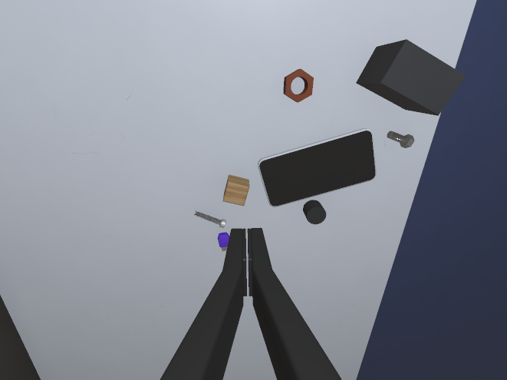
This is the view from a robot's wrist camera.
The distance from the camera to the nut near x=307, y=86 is 30.0 cm.
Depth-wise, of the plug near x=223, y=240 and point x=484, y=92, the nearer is the plug near x=223, y=240.
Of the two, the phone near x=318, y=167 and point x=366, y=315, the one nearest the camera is the phone near x=318, y=167.
